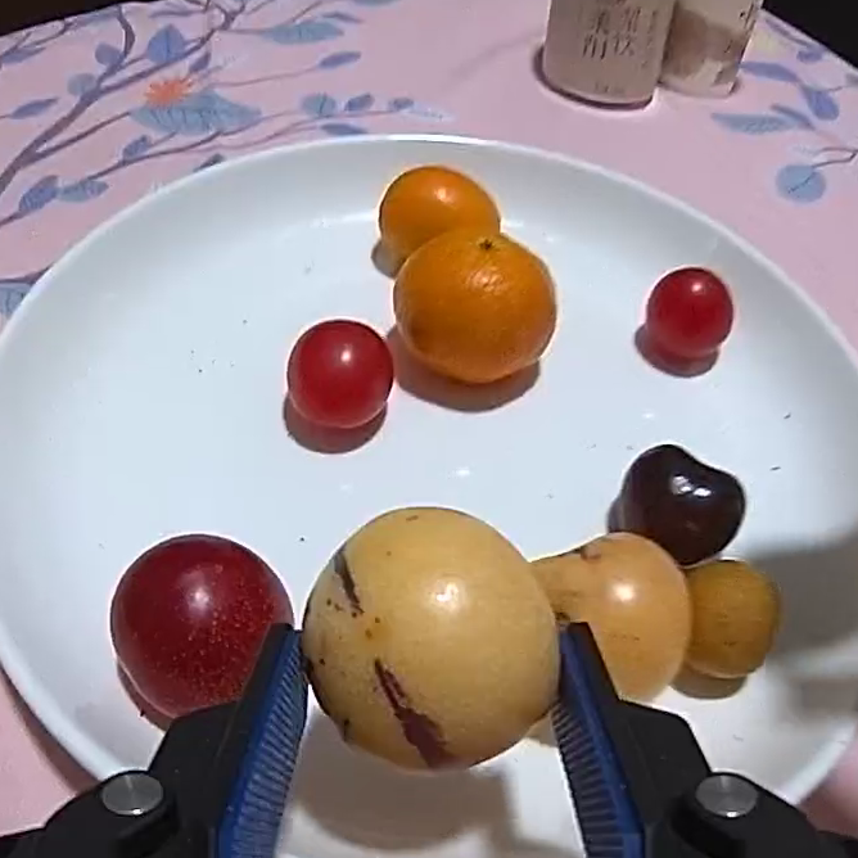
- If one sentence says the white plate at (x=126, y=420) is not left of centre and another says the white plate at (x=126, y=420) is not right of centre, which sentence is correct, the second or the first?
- The second.
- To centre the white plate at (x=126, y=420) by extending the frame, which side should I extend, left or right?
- Left.
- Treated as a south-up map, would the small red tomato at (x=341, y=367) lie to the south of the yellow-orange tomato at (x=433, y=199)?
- No.
